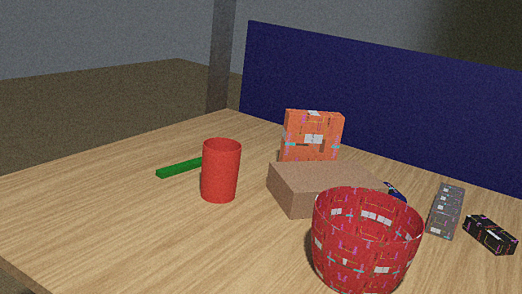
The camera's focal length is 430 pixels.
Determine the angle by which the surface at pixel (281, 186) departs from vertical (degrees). 0 deg
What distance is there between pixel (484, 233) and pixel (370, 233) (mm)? 281 millimeters
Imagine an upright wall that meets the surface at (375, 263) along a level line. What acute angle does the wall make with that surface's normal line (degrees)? 85 deg
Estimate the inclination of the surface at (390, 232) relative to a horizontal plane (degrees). 81 deg
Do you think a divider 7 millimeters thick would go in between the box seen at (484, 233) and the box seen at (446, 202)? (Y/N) Y
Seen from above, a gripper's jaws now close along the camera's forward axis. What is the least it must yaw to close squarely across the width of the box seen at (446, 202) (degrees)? 62 deg
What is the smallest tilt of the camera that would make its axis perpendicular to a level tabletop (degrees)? 69 deg
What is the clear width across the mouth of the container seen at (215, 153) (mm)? 82 millimeters
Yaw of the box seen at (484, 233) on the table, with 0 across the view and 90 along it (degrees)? 75 deg
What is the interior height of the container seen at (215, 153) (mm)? 123 millimeters
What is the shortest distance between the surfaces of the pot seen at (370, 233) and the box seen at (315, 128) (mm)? 273 millimeters
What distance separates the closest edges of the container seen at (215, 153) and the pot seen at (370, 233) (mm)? 225 millimeters
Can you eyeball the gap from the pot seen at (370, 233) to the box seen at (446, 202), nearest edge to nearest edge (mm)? 168 millimeters
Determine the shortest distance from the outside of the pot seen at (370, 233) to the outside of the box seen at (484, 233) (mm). 251 millimeters
